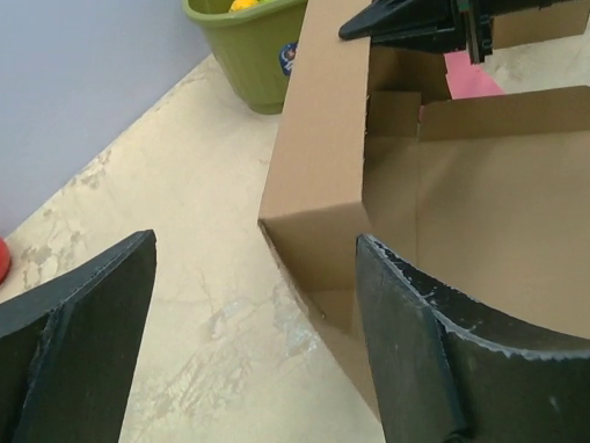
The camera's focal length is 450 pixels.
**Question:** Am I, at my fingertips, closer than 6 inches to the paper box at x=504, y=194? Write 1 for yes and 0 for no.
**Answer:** 0

